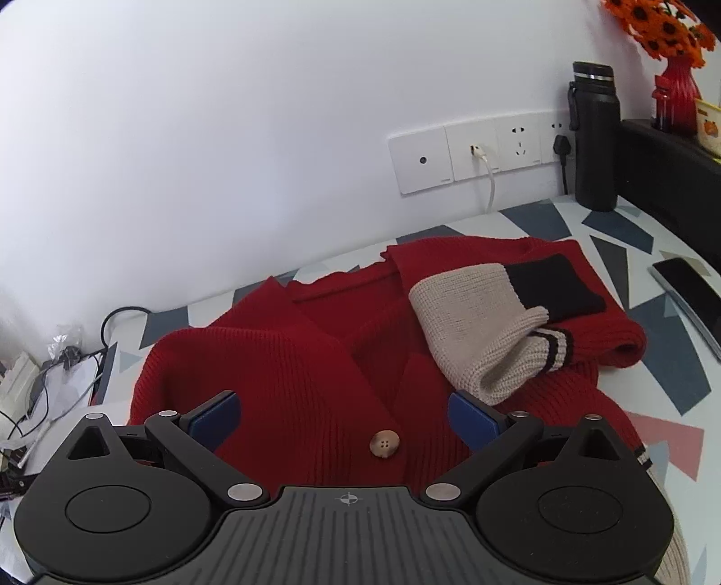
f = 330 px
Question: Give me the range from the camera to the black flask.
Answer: ~33.3 centimeters

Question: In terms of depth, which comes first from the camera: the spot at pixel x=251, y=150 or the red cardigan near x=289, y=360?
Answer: the red cardigan near x=289, y=360

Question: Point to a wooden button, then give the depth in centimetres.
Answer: x=384, y=444, 23.4 centimeters

